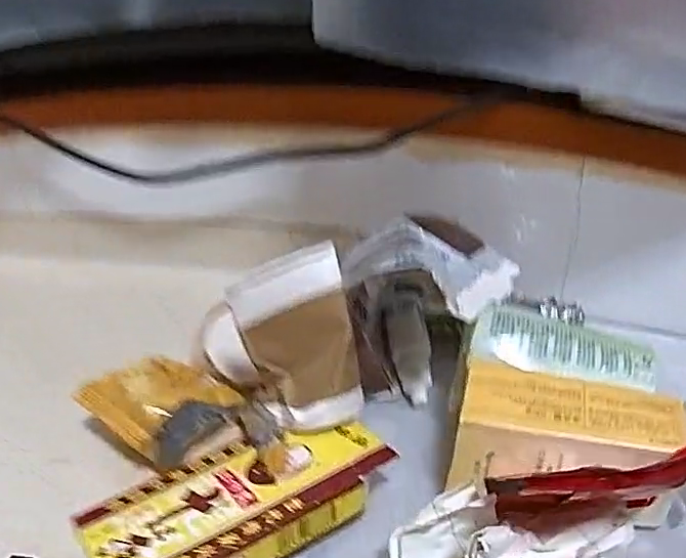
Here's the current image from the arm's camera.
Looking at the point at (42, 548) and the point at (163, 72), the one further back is the point at (163, 72).
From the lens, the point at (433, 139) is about 411 millimetres away.
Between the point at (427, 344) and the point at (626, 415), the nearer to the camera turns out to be the point at (626, 415).
